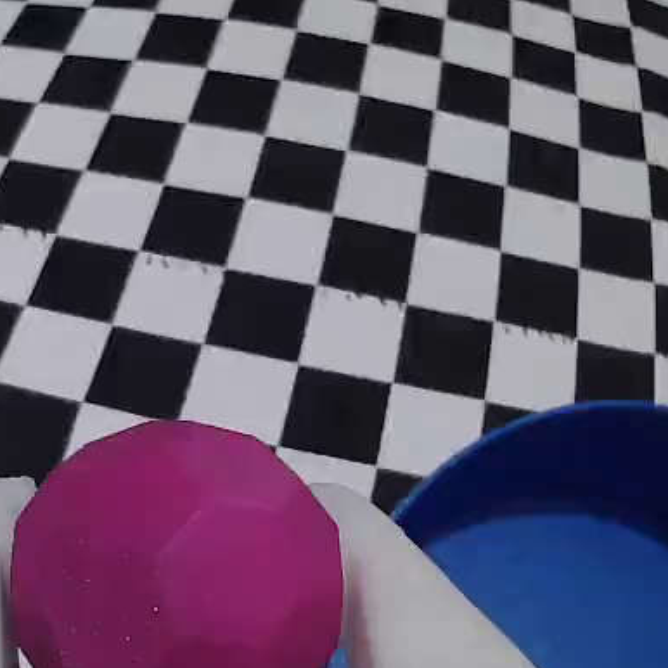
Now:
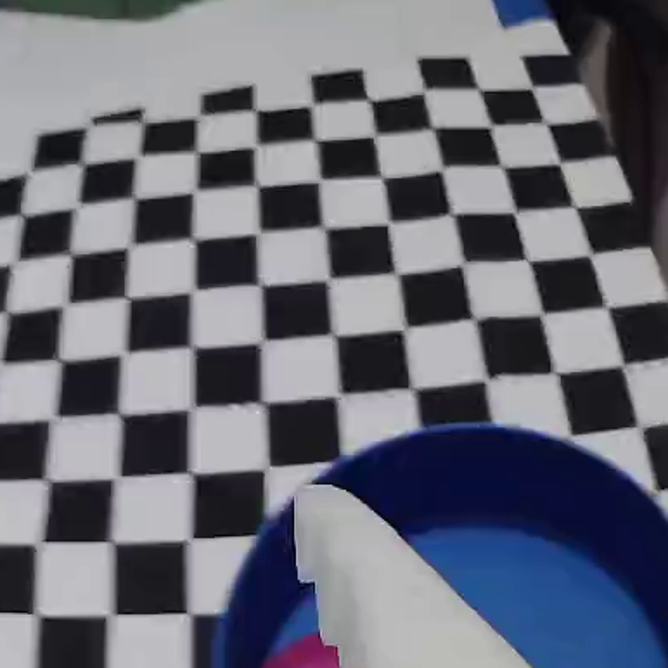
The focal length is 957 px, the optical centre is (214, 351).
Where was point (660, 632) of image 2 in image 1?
out of view
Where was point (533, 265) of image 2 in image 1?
out of view
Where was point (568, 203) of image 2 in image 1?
out of view
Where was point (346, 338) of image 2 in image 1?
[519, 260]
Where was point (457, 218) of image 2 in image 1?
[655, 169]
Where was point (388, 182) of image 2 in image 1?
[586, 104]
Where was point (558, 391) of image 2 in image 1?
out of view
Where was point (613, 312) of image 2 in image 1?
out of view
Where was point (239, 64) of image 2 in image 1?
out of view
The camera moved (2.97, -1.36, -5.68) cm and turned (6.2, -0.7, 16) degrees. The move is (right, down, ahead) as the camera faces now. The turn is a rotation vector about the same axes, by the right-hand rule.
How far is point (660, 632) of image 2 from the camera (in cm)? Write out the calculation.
In image 1: out of view, so can't triangulate
Depth by eye ≈ 18.8 cm
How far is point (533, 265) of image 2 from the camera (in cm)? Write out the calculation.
In image 1: out of view, so can't triangulate
Depth by eye ≈ 26.6 cm
